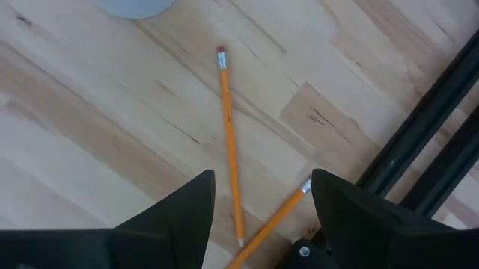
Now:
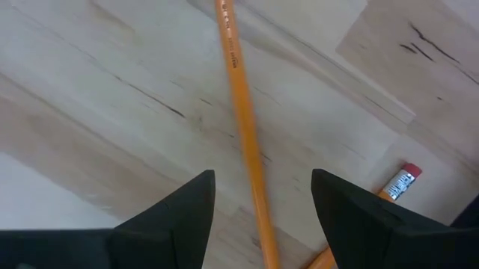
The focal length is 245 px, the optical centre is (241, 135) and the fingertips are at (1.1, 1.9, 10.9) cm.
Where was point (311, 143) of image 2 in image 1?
[264, 162]
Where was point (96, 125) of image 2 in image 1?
[150, 145]
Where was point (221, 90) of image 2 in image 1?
[220, 132]
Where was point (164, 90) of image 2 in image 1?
[191, 130]
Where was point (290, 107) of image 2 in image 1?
[254, 143]
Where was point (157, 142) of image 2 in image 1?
[183, 156]
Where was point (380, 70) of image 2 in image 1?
[299, 127]
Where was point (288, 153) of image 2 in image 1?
[252, 167]
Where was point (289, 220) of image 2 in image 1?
[251, 204]
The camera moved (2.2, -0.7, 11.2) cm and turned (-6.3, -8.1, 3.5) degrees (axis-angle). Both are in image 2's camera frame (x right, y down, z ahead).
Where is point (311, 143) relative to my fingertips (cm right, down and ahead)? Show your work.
Match in image 1: (264, 162)
Lens distortion: small, but the parallax is too slight for a reliable depth
Estimated depth ~ 12.5 cm
Right of the camera = (x - centre x) * depth / focal length = (311 - 241) * 12.5 / 245 = 3.6 cm
Down from the camera = (y - centre y) * depth / focal length = (143 - 135) * 12.5 / 245 = 0.4 cm
From the fingertips = (right, down, depth) - fingertips = (3.6, 0.4, 12.5) - (1.1, 1.9, 10.9) = (2.5, -1.5, 1.6) cm
Between the fingers? no
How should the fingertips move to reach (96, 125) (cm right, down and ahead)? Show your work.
Match in image 1: (150, 145)
Lens distortion: small
With the camera's turn undone = (150, 145) rotated by (6.3, 8.1, -3.5) degrees = (188, 122)
Parallax in x = 188 - 96 = 92 px
Pixels from centre = 188 - 241 = -53 px
Depth = (focal length * move right - pixels from centre * move ahead) / parallax = (245 * 2.2 - (-53) * 11.2) / 92 = (539 - (-593.6)) / 92 = 1132.6 / 92 = 12.3 cm
Right of the camera = (x - centre x) * depth / focal length = (96 - 241) * 12.3 / 245 = -7.3 cm
Down from the camera = (y - centre y) * depth / focal length = (125 - 135) * 12.3 / 245 = -0.5 cm
From the fingertips = (right, down, depth) - fingertips = (-7.3, -0.5, 12.3) - (1.1, 1.9, 10.9) = (-8.4, -2.4, 1.4) cm
Between the fingers? no
